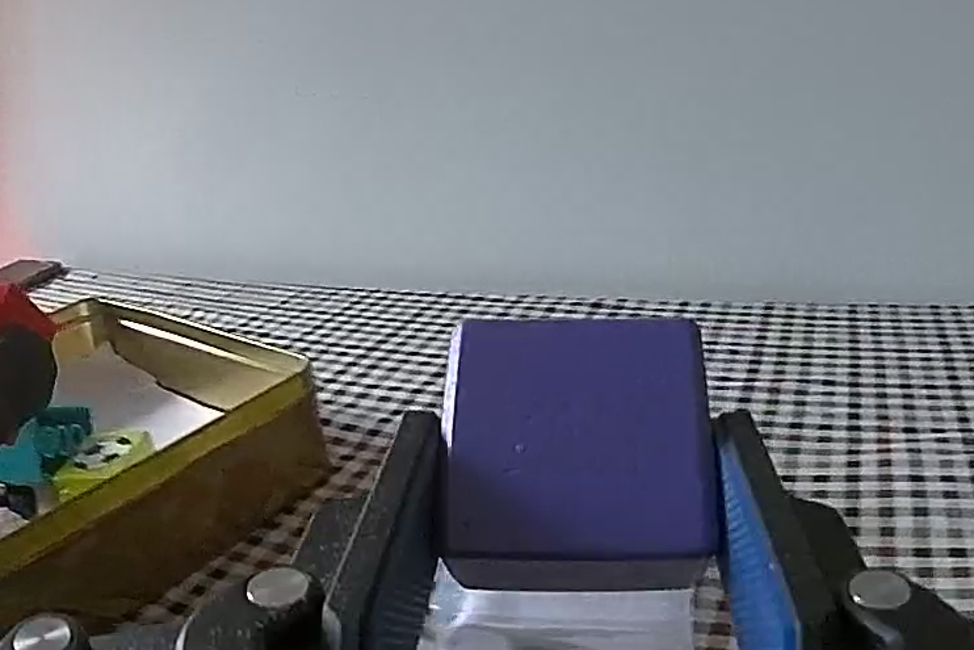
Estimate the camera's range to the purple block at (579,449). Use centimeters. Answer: 10.7
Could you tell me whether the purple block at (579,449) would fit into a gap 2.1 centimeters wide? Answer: No
